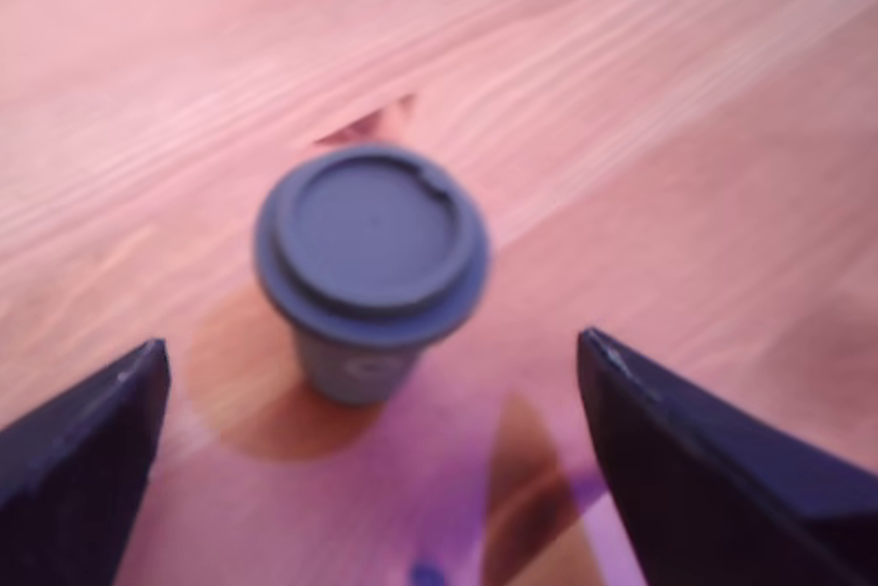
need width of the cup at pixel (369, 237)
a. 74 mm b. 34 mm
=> b. 34 mm
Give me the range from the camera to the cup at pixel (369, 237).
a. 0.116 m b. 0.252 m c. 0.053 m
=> a. 0.116 m
